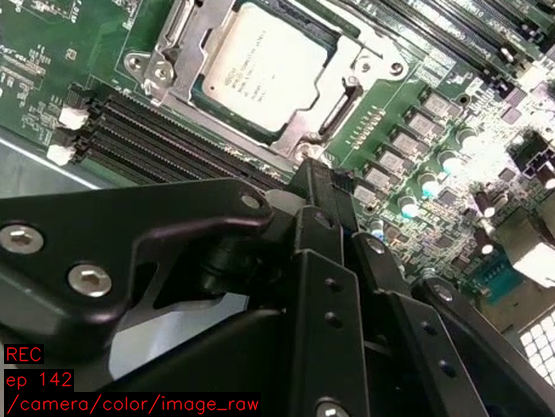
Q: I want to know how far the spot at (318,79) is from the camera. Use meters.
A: ~0.194 meters
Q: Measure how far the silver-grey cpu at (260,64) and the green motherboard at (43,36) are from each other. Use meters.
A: ~0.094 meters
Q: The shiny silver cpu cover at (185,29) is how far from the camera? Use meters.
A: ~0.189 meters
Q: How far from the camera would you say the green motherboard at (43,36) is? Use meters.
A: ~0.202 meters
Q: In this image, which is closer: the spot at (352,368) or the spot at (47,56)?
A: the spot at (352,368)
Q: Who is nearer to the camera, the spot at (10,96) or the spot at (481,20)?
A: the spot at (481,20)
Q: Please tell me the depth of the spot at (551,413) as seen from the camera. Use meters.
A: ~0.087 meters
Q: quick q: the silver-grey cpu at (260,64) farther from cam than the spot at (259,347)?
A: yes
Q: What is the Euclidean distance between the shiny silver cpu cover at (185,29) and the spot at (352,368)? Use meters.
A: ~0.157 meters
